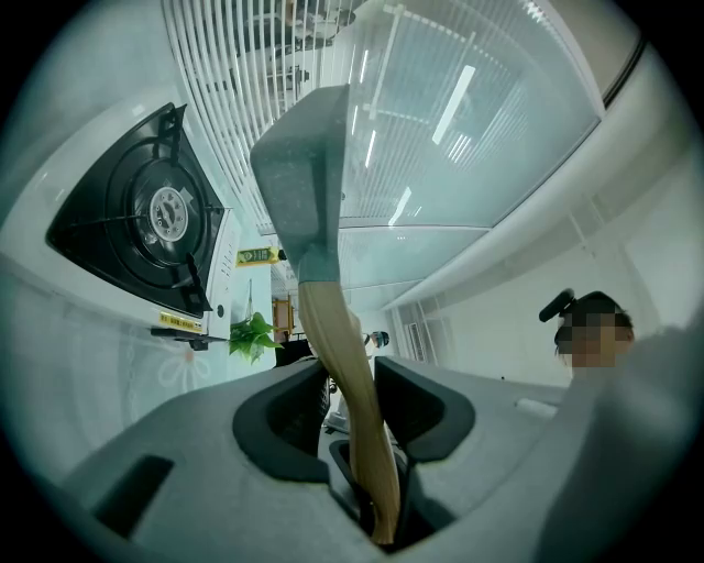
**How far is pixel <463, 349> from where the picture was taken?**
About 253.6 centimeters.

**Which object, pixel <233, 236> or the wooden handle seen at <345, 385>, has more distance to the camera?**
I think pixel <233, 236>.

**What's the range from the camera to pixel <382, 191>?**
About 64.6 centimeters.

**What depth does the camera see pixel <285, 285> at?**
The camera is 139.7 centimeters from pixel <285, 285>.

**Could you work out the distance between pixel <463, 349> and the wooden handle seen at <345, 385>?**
Somewhere around 337.0 centimeters.

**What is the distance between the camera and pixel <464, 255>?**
I'd estimate 142.2 centimeters.

